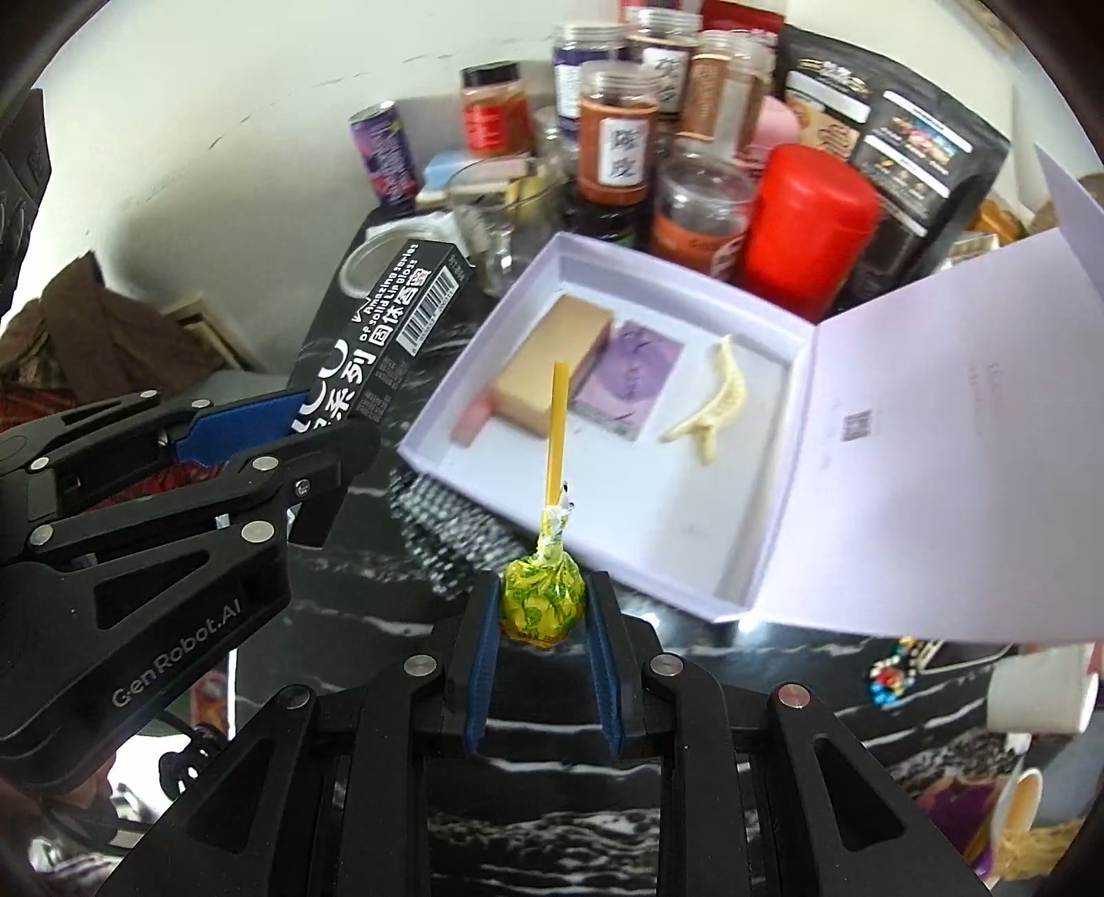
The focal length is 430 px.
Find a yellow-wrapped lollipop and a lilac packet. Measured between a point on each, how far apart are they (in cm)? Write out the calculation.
Yellow-wrapped lollipop: pixel (542, 602), depth ≈ 10.5 cm
Lilac packet: pixel (622, 387), depth ≈ 29.3 cm
Gap across the image ≈ 10.8 cm
Depth gap = 29.3 - 10.5 = 18.8 cm
Total distance = √(gap across the image² + depth gap²) = √(10.8² + 18.8²) = 21.7 cm
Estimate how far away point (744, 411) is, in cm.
29.8
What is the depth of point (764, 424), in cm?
29.3
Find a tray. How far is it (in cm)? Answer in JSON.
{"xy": [684, 530], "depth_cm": 26.9}
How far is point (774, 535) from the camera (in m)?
0.209
